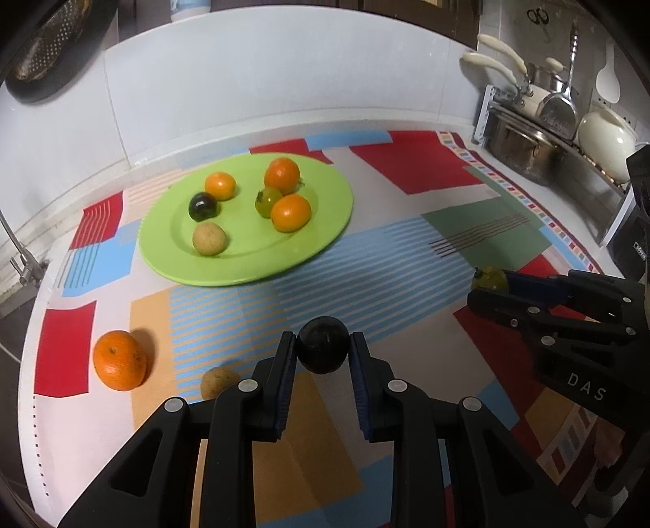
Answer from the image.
Would the orange @ x=292, y=211 need a longer hook than the dark fruit @ x=323, y=340 to pull it in to the camera?
1) yes
2) no
1)
In a NumPy image array indexed as img[row, col] with row 0 at the top, is the row index of the dark fruit @ x=323, y=340 smaller than that of the orange @ x=292, y=211?
1) no
2) yes
1)
